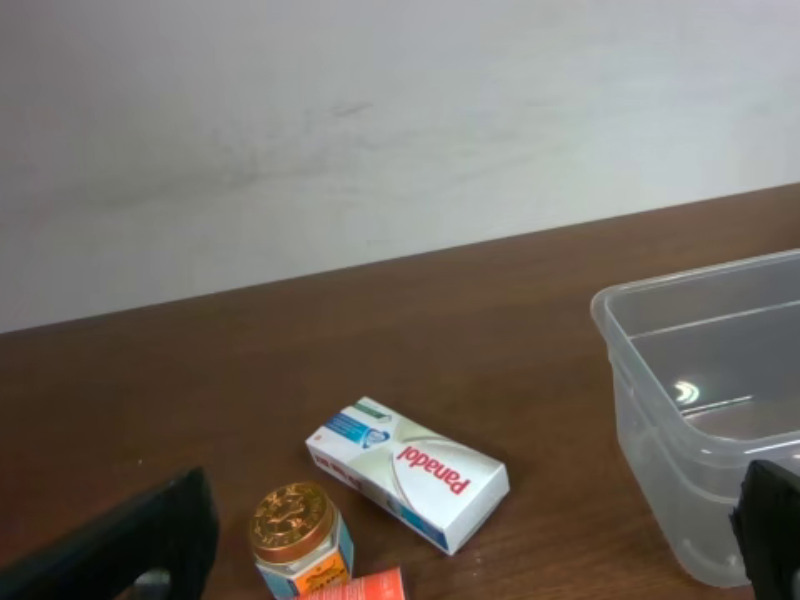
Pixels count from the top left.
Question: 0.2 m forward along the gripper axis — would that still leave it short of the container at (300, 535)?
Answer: no

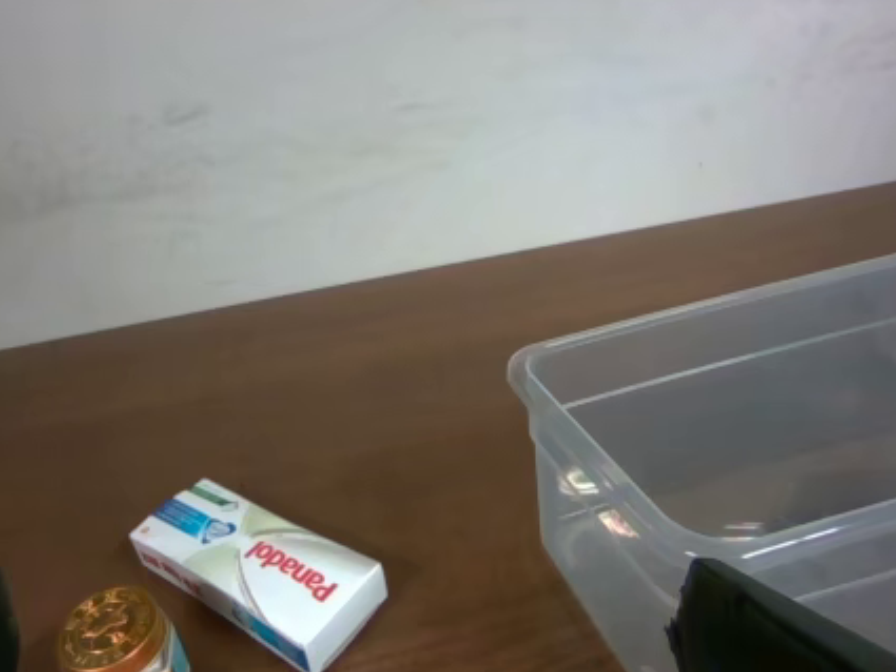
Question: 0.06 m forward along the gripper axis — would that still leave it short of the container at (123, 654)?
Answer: yes

